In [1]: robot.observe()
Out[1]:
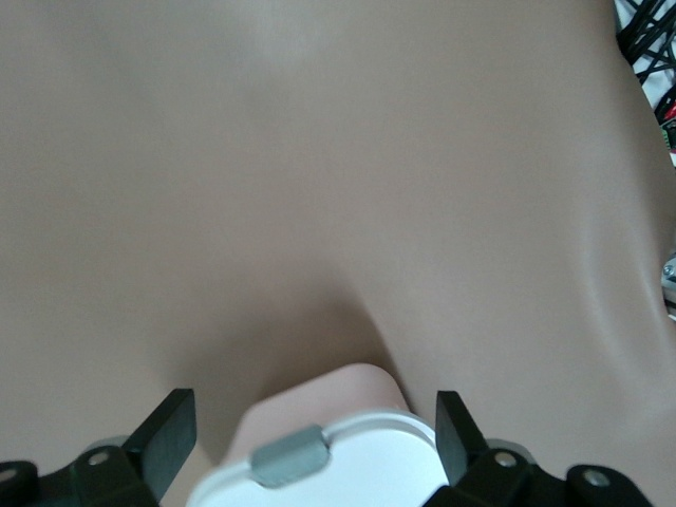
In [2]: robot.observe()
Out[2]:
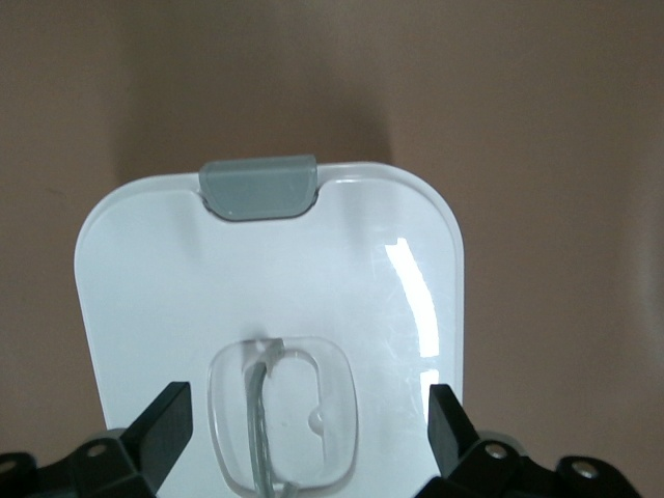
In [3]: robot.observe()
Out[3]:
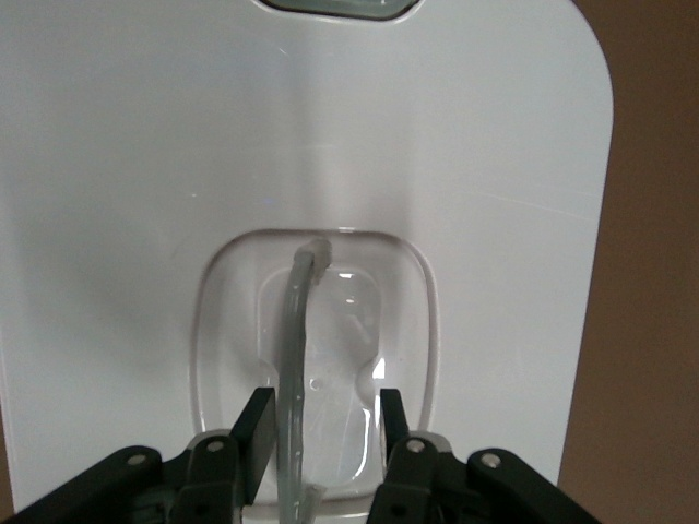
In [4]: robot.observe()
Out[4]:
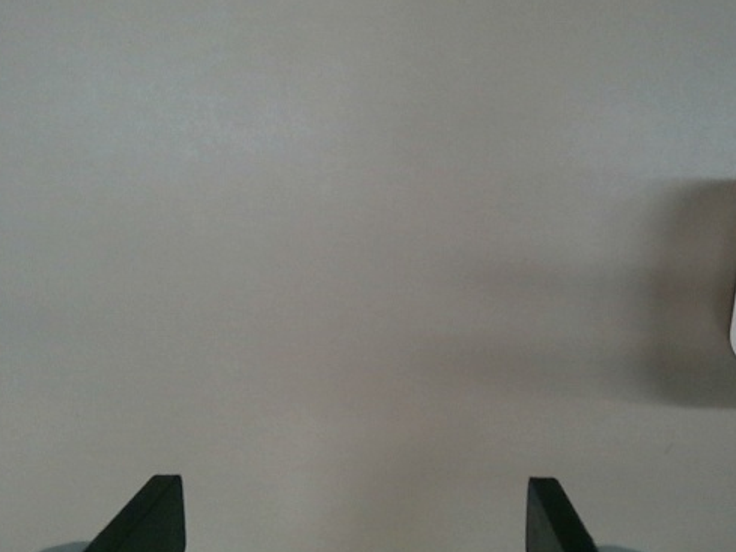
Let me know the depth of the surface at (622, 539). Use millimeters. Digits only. 678
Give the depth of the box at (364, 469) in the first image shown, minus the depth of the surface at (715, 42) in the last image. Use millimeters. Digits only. -256
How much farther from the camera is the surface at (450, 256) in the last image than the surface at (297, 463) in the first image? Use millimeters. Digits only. 308
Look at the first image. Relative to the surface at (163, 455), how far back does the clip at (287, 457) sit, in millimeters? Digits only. 199
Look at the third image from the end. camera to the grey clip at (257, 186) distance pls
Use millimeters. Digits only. 218
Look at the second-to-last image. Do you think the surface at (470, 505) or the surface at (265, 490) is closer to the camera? surface at (470, 505)
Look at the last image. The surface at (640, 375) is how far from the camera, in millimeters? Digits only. 645
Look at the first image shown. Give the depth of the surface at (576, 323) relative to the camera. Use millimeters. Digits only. 480
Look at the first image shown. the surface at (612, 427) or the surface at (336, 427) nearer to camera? surface at (336, 427)
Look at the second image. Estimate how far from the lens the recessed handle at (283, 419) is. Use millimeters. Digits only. 265
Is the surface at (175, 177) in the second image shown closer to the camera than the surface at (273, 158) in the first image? Yes.
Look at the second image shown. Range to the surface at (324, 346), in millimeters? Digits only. 252
